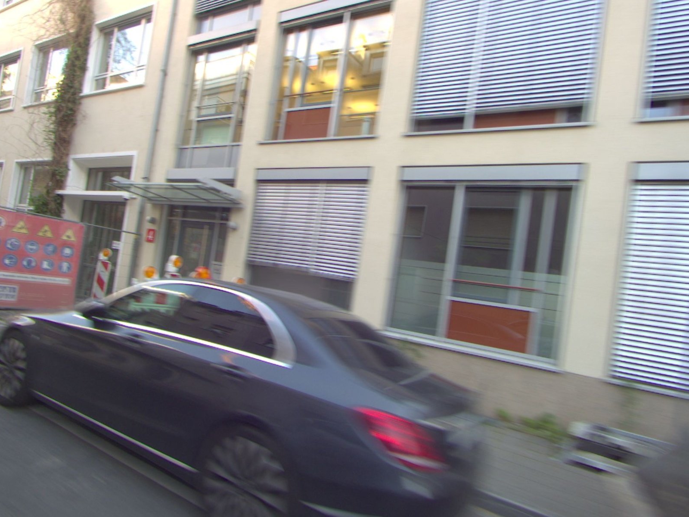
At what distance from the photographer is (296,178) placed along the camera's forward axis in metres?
8.09

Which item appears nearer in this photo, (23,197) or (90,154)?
(90,154)

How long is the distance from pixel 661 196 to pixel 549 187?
1.24 m

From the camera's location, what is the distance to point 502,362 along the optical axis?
6.01 metres

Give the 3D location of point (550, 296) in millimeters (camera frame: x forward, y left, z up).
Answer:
(6052, -2837, -510)

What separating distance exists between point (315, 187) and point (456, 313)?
3375 millimetres

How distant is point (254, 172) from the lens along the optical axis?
8.58 m

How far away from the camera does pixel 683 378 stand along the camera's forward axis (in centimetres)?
519

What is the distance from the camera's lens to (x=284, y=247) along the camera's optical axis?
812cm

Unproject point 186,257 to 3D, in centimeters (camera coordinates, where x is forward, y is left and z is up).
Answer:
(962, 366, 2)

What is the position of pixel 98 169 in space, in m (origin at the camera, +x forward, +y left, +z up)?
(12.00, 7.13, 2.49)

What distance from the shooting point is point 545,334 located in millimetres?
6043

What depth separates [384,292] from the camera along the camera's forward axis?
7.02m

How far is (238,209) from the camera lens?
850cm

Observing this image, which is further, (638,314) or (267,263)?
(267,263)

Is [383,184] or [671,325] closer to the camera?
[671,325]

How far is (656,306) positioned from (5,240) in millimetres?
10519

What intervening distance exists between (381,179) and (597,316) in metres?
3.67

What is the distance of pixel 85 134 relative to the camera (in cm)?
1191

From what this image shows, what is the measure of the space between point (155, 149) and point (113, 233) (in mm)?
2275

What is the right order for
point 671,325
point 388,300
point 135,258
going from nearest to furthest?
point 671,325
point 388,300
point 135,258

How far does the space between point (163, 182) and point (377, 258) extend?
5.90 meters

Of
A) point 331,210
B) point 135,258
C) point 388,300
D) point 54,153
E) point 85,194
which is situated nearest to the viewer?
point 388,300
